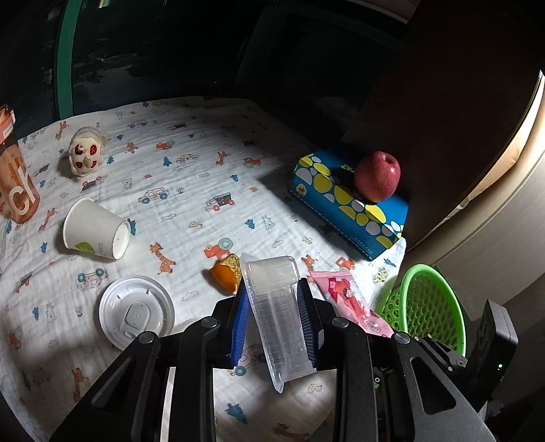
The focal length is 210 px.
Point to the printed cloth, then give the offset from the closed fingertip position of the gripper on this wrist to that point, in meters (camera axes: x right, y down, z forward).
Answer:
[191, 190], offset (-0.140, -0.106, 0.211)

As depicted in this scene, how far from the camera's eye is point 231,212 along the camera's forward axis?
13.42 inches

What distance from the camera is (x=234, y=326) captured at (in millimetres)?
74

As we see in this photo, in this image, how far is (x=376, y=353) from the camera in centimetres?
6.3

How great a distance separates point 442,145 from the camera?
0.29 meters

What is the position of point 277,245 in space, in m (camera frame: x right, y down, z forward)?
(0.009, 0.023, 0.331)

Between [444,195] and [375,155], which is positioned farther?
[444,195]

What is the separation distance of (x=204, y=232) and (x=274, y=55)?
686 millimetres

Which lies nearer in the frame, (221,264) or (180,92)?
(221,264)

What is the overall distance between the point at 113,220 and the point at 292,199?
315 mm

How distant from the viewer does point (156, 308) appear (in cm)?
21.3

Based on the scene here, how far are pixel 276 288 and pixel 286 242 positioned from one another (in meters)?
0.22

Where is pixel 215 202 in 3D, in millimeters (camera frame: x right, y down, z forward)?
(-95, -49, 340)

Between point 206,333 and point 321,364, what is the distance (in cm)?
4.5

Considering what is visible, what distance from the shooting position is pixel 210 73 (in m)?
0.52

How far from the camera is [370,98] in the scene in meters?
0.35

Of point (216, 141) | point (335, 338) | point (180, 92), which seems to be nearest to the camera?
point (335, 338)

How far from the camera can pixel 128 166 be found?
1.064ft
